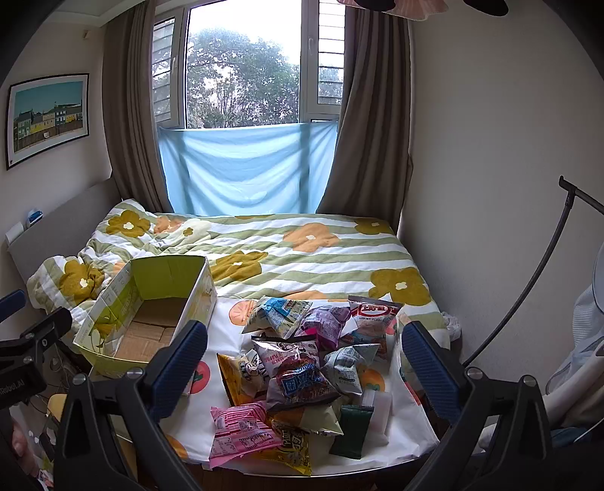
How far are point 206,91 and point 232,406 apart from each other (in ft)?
5.435

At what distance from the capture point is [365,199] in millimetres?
1431

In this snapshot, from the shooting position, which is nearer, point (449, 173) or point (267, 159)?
point (449, 173)

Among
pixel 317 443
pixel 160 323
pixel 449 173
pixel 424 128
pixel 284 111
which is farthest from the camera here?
pixel 284 111

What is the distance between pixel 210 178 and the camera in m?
1.496

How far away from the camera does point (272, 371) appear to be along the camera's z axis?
0.929 feet

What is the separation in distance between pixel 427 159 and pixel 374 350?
106.1cm

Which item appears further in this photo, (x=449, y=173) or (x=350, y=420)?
(x=449, y=173)

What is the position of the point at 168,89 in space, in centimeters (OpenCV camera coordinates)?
(-92.5, -117.0, 109.2)

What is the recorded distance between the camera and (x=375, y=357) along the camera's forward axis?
41.6 cm

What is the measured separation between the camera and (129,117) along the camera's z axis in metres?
0.968

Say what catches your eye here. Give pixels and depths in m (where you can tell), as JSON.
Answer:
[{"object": "black curved stand", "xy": [529, 287]}, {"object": "pink packet", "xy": [242, 434], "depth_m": 0.230}]

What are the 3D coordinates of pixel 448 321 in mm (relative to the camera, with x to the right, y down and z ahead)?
(600, 262, 777)

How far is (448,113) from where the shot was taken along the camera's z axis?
70.1 centimetres

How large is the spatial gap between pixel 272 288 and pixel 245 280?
135 mm

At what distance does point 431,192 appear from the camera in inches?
39.42

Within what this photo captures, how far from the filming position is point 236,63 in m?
1.035

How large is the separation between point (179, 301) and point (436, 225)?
3.617ft
